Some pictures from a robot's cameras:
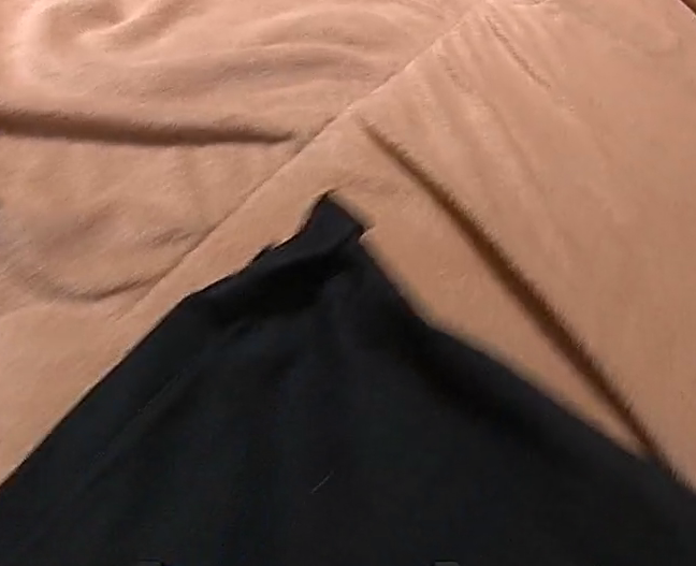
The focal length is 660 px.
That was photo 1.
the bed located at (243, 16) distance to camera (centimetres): 29
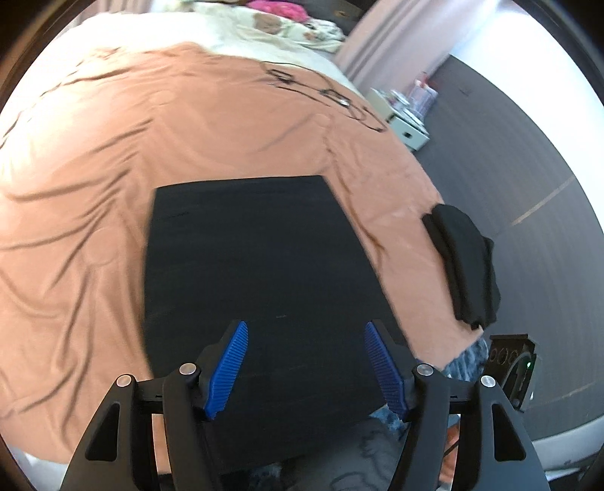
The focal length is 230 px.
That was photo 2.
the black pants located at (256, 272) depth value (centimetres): 24
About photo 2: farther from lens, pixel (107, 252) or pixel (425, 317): pixel (425, 317)
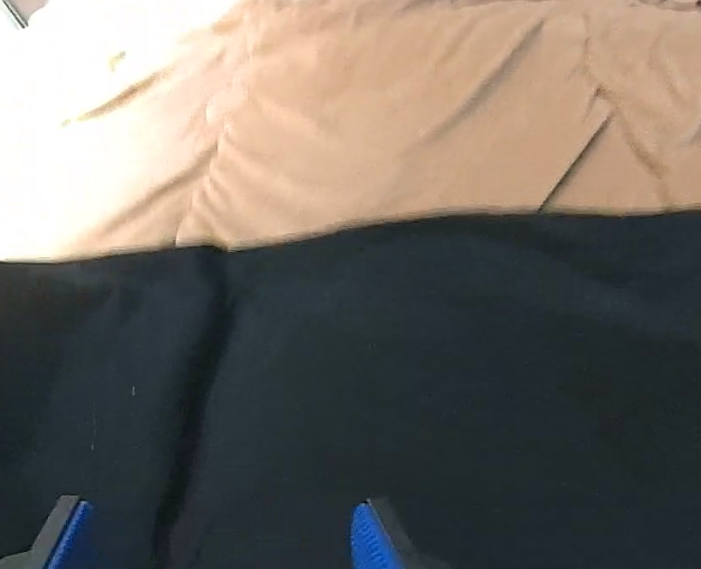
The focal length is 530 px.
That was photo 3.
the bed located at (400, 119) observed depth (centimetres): 37
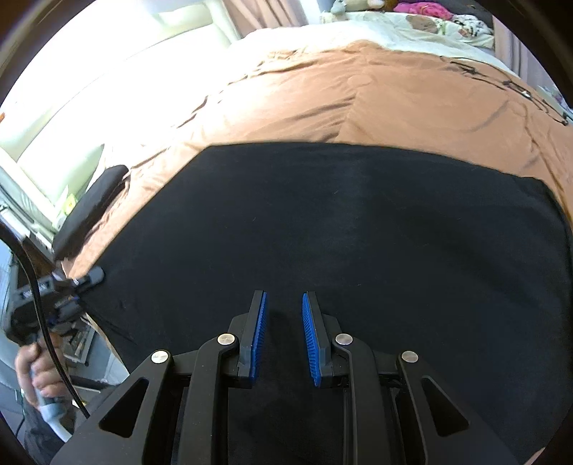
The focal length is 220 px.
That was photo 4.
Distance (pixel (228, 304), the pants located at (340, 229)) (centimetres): 10
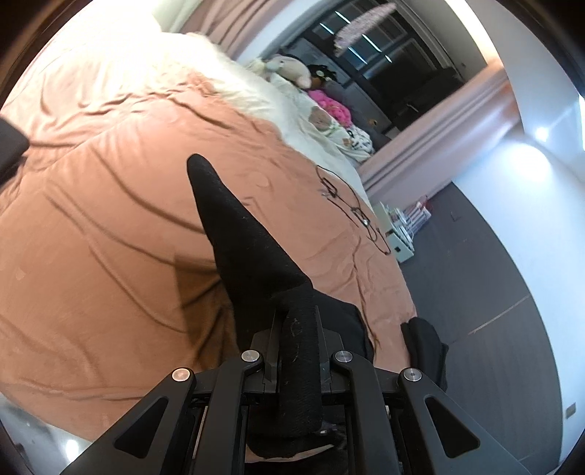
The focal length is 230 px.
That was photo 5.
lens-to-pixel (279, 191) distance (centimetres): 61
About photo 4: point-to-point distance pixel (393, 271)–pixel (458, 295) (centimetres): 5
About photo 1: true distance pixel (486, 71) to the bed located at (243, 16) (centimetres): 12
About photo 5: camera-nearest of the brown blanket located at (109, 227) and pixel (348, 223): brown blanket located at (109, 227)
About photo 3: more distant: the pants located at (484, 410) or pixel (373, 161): pixel (373, 161)
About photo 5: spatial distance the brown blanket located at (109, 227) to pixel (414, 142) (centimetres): 180
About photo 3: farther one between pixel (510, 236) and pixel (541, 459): pixel (510, 236)
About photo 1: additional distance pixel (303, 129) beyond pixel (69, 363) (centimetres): 8
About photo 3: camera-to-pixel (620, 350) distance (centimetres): 22
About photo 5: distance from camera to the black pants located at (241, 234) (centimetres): 15
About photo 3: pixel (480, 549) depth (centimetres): 18
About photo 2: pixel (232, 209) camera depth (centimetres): 26
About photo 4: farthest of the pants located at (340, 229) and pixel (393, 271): pants located at (340, 229)
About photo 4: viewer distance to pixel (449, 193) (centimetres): 15
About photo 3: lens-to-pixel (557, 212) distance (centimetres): 28
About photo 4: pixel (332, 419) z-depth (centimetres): 9
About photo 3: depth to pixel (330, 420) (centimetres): 23
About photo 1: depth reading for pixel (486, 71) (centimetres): 31
